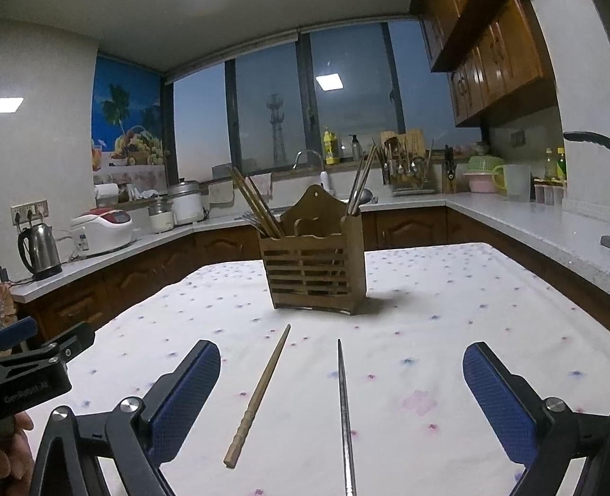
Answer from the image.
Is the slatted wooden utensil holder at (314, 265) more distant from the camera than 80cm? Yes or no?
No
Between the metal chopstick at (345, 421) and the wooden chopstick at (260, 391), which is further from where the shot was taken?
The wooden chopstick
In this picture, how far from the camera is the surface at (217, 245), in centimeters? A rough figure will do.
About 166cm
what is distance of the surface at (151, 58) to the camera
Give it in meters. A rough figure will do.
About 1.84m
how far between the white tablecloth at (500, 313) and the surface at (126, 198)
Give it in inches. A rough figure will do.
About 85in
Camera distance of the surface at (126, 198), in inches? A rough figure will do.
About 70in
